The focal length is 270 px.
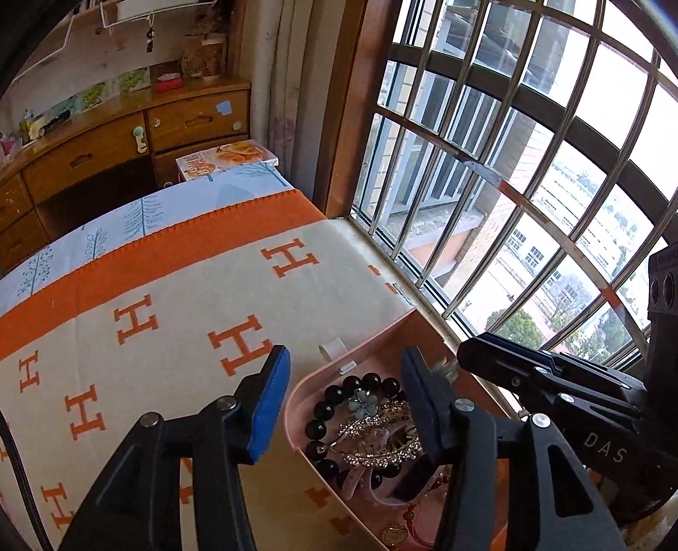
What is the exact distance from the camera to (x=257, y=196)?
349 mm

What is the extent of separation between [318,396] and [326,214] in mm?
768

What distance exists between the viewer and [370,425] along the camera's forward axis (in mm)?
156

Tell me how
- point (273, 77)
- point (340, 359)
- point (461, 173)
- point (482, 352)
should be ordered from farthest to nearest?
1. point (273, 77)
2. point (461, 173)
3. point (340, 359)
4. point (482, 352)

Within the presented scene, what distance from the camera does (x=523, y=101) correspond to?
13.04 inches

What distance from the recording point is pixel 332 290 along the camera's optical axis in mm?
264

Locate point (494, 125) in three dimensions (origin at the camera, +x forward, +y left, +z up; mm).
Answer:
(395, -294, 288)

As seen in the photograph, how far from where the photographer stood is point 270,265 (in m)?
0.27

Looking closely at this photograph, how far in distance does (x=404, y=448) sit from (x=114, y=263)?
33.9 centimetres

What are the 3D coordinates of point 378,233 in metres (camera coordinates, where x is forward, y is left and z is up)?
(0.867, -0.128, 0.135)

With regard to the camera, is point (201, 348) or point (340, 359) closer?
point (340, 359)

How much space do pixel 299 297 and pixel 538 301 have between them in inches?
18.80

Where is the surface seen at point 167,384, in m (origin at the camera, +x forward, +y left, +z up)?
(0.173, 0.139, -0.086)

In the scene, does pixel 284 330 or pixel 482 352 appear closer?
pixel 482 352

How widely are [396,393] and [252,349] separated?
0.12 metres

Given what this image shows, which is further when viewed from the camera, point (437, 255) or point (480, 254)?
point (437, 255)

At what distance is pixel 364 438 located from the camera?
146 millimetres

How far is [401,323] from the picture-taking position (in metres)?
0.20

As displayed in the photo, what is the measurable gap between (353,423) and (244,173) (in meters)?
0.38

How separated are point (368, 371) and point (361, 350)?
0.120ft

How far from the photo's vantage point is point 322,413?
17.1cm

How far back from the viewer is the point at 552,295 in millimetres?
405

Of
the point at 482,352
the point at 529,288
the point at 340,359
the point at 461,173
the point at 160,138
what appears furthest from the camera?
the point at 160,138
